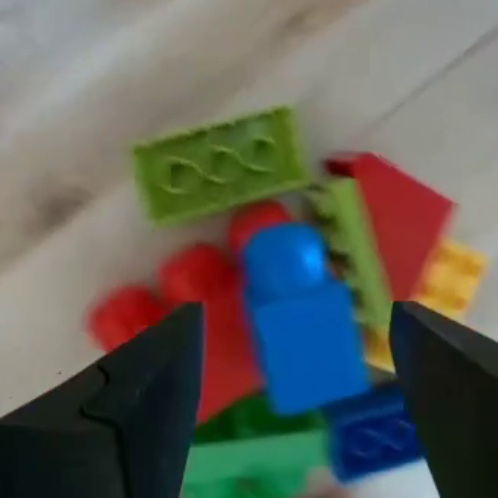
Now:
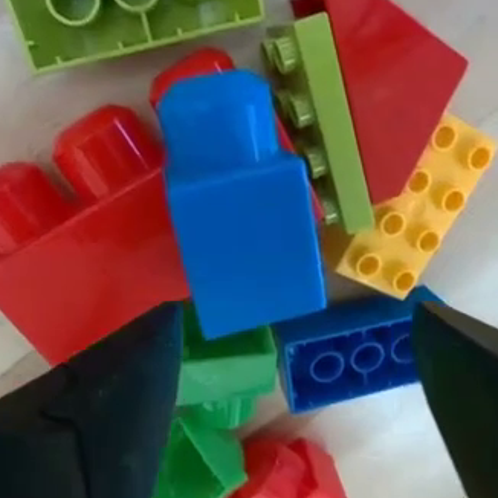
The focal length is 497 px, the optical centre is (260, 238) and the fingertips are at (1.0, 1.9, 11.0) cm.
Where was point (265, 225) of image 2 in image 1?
[320, 331]
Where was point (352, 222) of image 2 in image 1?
[378, 323]
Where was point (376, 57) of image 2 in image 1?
[391, 208]
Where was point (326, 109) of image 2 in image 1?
[357, 245]
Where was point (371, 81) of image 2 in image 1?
[388, 224]
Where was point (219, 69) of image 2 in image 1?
[278, 218]
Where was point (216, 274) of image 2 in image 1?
[288, 366]
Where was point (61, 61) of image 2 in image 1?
[168, 216]
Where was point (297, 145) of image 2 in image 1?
[338, 271]
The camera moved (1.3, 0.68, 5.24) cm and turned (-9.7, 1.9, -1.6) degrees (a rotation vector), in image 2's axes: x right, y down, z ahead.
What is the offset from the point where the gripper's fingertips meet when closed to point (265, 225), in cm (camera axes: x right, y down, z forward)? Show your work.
Match in image 1: (320, 331)
Lens distortion: small
Without the rotation = (320, 331) rotated by (9.7, -1.9, 1.6) degrees = (301, 247)
Disparity in x = 301 - 265 = 36 px
Pixels from centre = 301 - 260 = 41 px
Depth = (focal length * move right - pixels from centre * move ahead) / disparity = (497 * 1.3 - 41 * 5.24) / 36 = (646.1 - 214.84) / 36 = 431.26 / 36 = 12.0 cm
Right of the camera = (x - centre x) * depth / focal length = (265 - 260) * 12.0 / 497 = 0.1 cm
Down from the camera = (y - centre y) * depth / focal length = (225 - 238) * 12.0 / 497 = -0.3 cm
From the fingertips = (right, down, depth) - fingertips = (0.1, -0.3, 12.0) - (1.0, 1.9, 11.0) = (-0.9, -2.2, 1.0) cm
Would closing now pinch that exact spot? no
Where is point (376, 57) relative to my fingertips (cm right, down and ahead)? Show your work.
Match in image 1: (391, 208)
Lens distortion: small
Without the rotation = (391, 208) rotated by (9.7, -1.9, 1.6) degrees = (378, 126)
Disparity in y = 126 - 57 = 69 px
Pixels from centre = 126 - 238 = -112 px
Depth = (focal length * move down - pixels from centre * move ahead) / disparity = (497 * 0.68 - (-112) * 5.24) / 69 = (337.96 - (-586.88)) / 69 = 924.84 / 69 = 13.4 cm
Right of the camera = (x - centre x) * depth / focal length = (376 - 260) * 13.4 / 497 = 3.1 cm
Down from the camera = (y - centre y) * depth / focal length = (57 - 238) * 13.4 / 497 = -4.9 cm
From the fingertips = (right, down, depth) - fingertips = (3.1, -4.9, 13.4) - (1.0, 1.9, 11.0) = (2.1, -6.8, 2.4) cm
Would closing now pinch that exact spot? no
